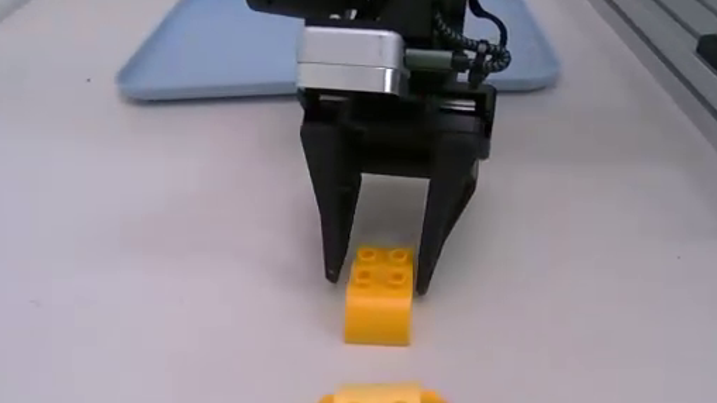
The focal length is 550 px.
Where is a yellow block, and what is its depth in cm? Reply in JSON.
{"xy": [379, 290], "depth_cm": 26.2}
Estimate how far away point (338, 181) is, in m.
0.272
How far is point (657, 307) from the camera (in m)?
0.282
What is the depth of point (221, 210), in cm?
34.5
